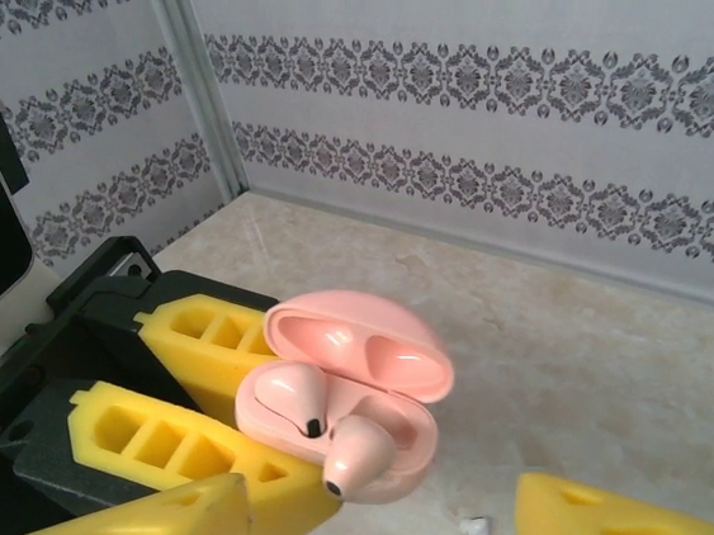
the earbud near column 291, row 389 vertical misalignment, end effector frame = 1 centimetre up
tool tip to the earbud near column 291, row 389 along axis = 2 centimetres
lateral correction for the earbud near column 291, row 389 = 2 centimetres left
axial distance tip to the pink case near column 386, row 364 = 3 centimetres
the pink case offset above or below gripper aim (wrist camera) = 1 centimetre up
